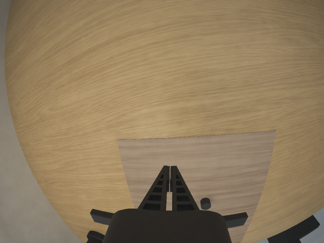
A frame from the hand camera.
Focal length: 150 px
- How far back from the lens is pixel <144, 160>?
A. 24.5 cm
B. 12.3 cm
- A.
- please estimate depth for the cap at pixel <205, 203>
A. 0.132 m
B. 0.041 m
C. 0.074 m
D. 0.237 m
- D.
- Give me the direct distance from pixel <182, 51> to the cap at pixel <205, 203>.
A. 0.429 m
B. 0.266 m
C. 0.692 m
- B.
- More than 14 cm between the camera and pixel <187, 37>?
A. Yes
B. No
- A.
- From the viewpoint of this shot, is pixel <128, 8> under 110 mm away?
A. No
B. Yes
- A.
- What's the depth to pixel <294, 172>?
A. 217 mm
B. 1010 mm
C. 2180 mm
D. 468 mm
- A.
